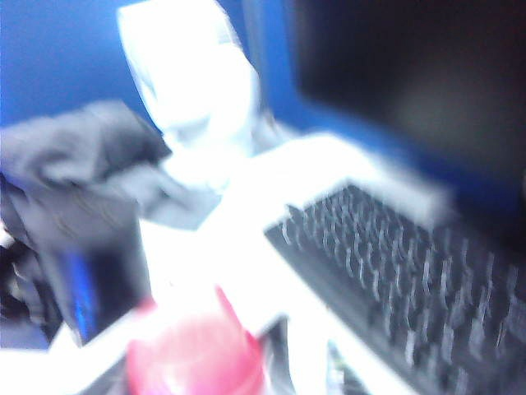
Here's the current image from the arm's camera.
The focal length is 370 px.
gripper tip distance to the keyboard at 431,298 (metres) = 0.289
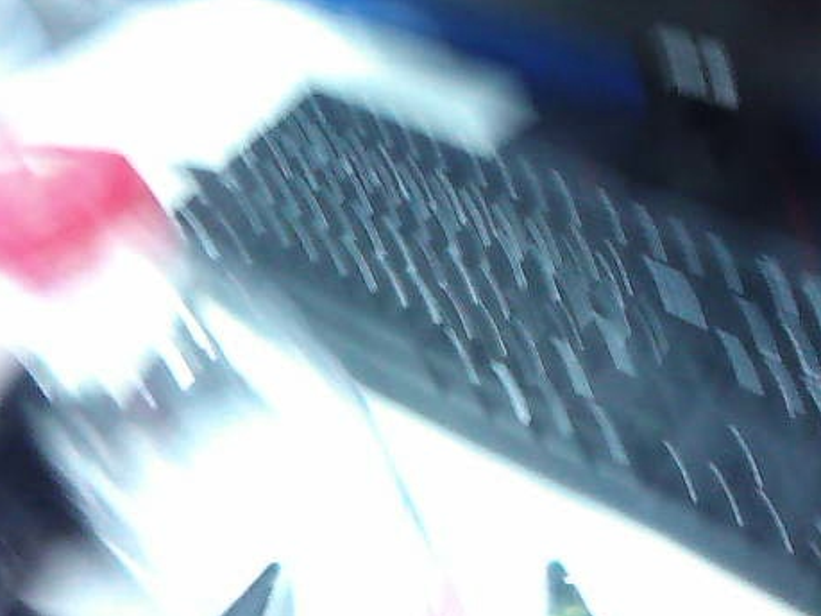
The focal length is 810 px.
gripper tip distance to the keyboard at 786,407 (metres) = 0.276
